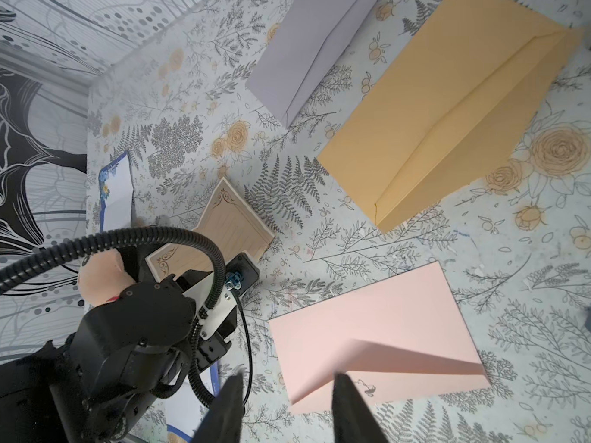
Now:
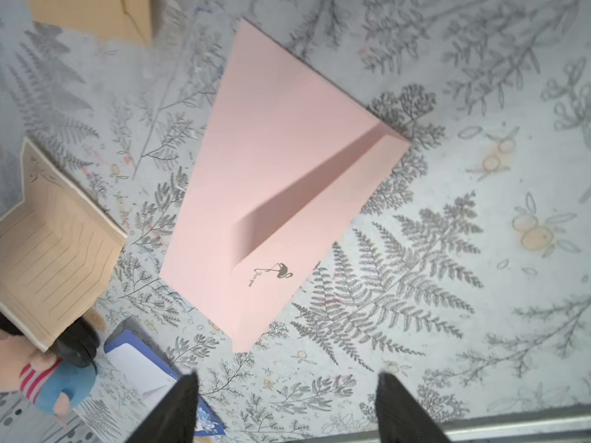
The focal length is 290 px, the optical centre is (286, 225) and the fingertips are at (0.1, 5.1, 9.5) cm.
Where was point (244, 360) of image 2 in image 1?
[283, 418]
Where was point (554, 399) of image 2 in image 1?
out of view
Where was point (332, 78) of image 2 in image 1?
[467, 323]
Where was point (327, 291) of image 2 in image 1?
[384, 422]
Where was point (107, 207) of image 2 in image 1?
[269, 258]
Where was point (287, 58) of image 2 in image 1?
[449, 296]
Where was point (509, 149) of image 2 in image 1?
[542, 431]
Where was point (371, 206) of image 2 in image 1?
[448, 397]
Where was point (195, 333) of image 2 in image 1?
[260, 373]
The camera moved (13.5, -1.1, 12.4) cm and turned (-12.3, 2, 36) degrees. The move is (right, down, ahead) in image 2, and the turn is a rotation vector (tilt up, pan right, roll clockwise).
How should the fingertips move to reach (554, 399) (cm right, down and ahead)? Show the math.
Match in image 1: out of view, so can't triangulate
Depth by eye ≈ 17.6 cm
Right of the camera ≈ 16.3 cm
Down from the camera ≈ 9.9 cm
From the fingertips = (right, down, depth) − fingertips = (16.3, 9.9, 17.6) − (0.1, 5.1, 9.5) = (16.2, 4.8, 8.1) cm
Between the fingers? no
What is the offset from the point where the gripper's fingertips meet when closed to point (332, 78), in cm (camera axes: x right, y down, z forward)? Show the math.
Match in image 1: (467, 323)
Lens distortion: small
Without the rotation = (467, 323) rotated by (12.3, -2, -36) degrees = (456, 144)
Parallax in x = 456 − 332 = 124 px
Pixels from centre = 456 − 286 = 170 px
Depth = (focal length × move right − pixels from centre × move ahead) ÷ parallax = (290 × 13.5 − 170 × 12.4) ÷ 124 = (3915 − 2108) ÷ 124 = 1807 ÷ 124 = 14.6 cm
Right of the camera ≈ 2.3 cm
Down from the camera ≈ -6.9 cm
From the fingertips = (right, down, depth) − fingertips = (2.3, -6.9, 14.6) − (0.1, 5.1, 9.5) = (2.2, -12.0, 5.1) cm
Between the fingers? no
